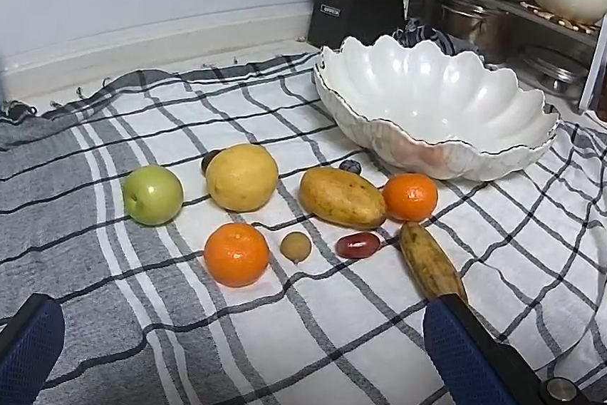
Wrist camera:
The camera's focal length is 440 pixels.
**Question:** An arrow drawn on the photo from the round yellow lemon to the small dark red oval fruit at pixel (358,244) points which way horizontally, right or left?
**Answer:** Right.

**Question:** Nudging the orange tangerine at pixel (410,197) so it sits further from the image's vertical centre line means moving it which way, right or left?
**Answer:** Right.

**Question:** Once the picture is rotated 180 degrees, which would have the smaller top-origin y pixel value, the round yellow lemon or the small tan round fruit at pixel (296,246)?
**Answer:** The small tan round fruit.

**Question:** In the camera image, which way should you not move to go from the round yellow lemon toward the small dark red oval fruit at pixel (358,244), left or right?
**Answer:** Left.

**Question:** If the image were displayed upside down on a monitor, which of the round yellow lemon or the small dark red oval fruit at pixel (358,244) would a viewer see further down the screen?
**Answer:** The round yellow lemon.

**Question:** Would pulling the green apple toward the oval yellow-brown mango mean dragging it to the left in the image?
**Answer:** No.

